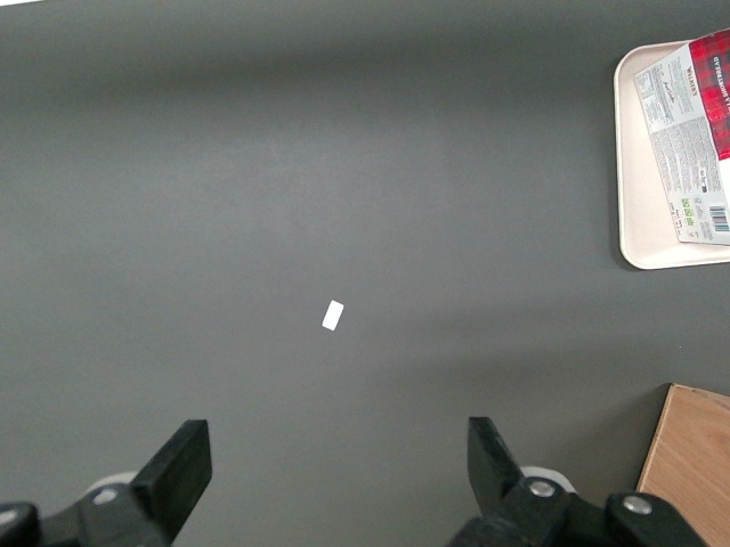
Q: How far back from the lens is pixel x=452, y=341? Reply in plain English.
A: Pixel x=452, y=341 sits about 22.3 inches away.
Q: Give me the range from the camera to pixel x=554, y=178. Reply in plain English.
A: The depth is 21.1 inches.
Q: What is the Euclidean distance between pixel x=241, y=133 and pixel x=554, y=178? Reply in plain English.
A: approx 15.3 inches
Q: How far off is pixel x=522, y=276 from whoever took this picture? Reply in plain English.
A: Around 21.7 inches.
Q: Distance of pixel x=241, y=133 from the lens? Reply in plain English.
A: Close to 21.4 inches.
